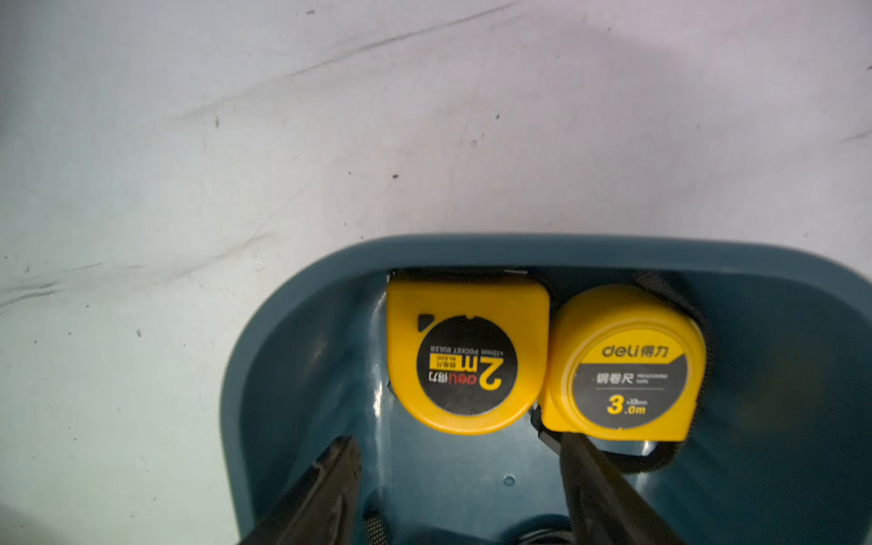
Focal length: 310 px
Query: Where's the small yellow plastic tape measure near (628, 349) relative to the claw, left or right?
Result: right
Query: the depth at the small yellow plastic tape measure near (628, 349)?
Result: approx. 10.3 centimetres
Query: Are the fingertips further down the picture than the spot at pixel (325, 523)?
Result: no
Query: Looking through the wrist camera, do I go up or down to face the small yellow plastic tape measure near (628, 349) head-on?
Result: up
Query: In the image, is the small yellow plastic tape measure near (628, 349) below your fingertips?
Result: no
